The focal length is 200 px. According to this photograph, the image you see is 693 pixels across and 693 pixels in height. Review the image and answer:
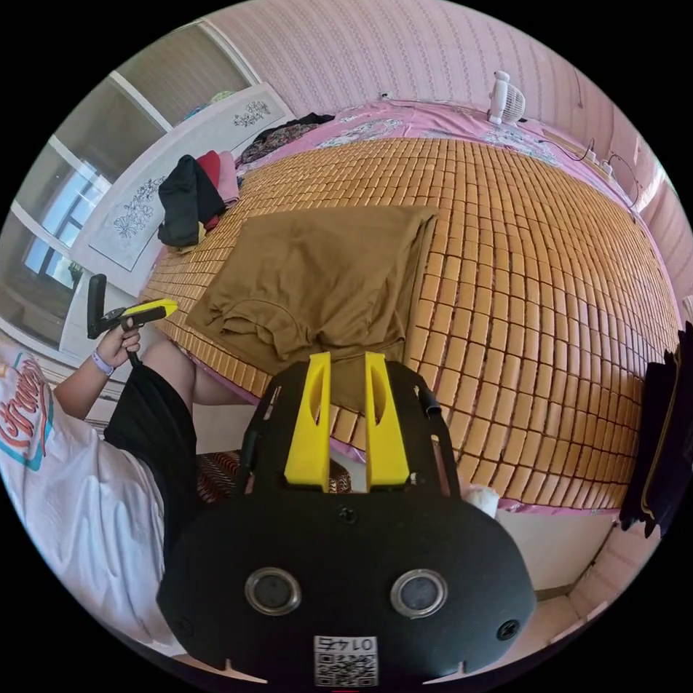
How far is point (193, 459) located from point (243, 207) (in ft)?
2.355

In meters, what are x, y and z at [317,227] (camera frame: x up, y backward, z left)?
(0.227, -0.350, 0.055)

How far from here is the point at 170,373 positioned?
375 mm

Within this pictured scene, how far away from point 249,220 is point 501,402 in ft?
2.168

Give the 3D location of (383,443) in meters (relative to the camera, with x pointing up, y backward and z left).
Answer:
(-0.034, -0.066, -0.013)

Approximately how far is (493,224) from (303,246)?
33.2 cm

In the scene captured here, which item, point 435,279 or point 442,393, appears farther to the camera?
point 435,279

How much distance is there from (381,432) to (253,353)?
11.02 inches

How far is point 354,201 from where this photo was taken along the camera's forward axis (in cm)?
36.2

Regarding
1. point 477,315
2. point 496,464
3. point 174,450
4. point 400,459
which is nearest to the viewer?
point 400,459

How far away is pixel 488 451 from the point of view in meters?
0.169

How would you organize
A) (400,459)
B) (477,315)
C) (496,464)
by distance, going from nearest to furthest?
(400,459), (496,464), (477,315)

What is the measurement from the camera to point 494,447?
0.168 meters

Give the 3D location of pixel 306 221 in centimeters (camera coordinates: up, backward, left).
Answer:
(25.5, -37.0, 8.3)

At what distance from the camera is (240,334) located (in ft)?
1.057

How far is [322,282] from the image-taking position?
0.297 metres

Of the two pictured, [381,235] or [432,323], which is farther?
[381,235]

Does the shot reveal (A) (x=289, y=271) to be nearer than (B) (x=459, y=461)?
No

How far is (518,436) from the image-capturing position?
0.162 m

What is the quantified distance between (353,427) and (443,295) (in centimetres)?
19.7

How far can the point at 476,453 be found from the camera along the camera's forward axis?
173mm

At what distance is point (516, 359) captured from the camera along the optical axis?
0.187 m
